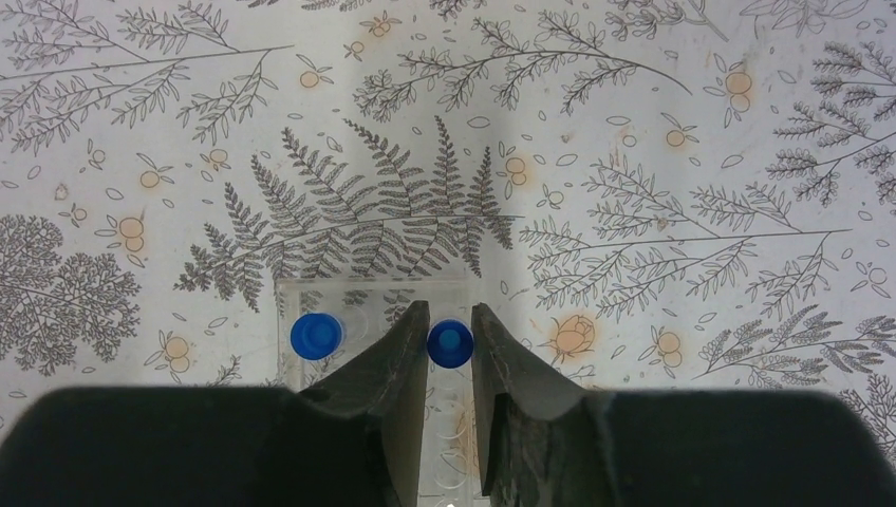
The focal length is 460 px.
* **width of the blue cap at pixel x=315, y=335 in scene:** 0.5 in.
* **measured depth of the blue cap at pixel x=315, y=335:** 4.8 in.
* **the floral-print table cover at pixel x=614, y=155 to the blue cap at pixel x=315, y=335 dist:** 6.5 in.
